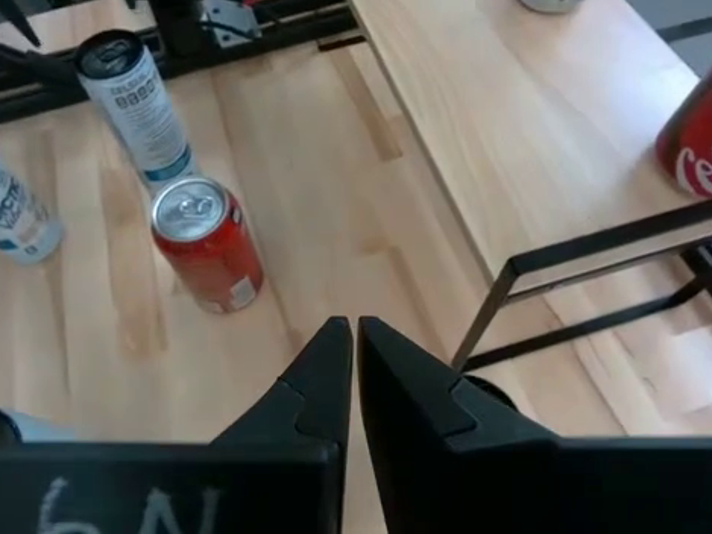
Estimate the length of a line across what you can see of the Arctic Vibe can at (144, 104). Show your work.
Physical span ≈ 5.3 cm
Opposite edges: (110, 122), (168, 92)
Span in pixels = √((168 - 110)² + (122 - 92)²) = 65 px
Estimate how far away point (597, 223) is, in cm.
28.3
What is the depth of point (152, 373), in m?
0.41
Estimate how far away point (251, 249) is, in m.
0.39
